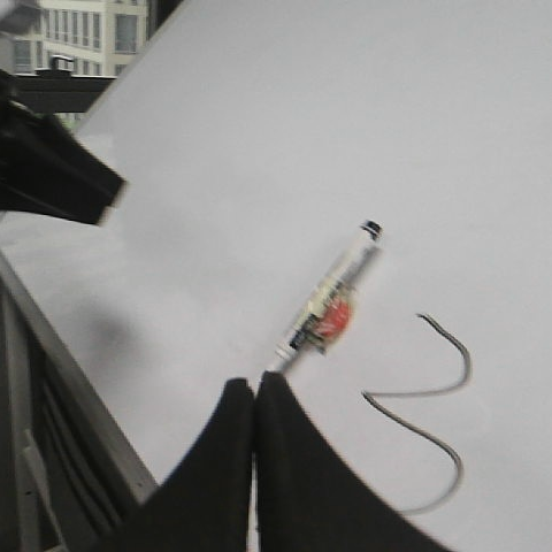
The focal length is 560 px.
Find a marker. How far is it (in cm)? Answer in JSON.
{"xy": [322, 319], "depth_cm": 39.6}
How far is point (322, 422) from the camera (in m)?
0.378
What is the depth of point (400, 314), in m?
0.381
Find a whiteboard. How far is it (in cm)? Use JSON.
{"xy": [271, 125], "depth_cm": 57.1}
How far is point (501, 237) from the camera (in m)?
0.363
